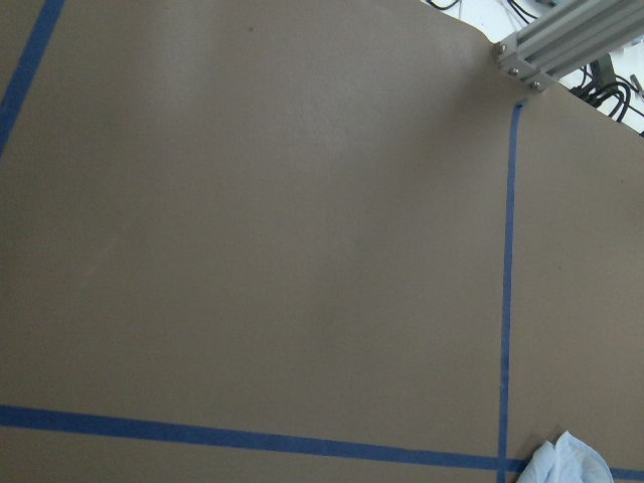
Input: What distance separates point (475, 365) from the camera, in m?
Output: around 0.383 m
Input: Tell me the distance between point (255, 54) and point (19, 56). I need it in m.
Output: around 0.149 m
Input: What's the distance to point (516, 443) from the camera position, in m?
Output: around 0.386 m
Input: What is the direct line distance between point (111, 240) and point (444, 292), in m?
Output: around 0.252 m
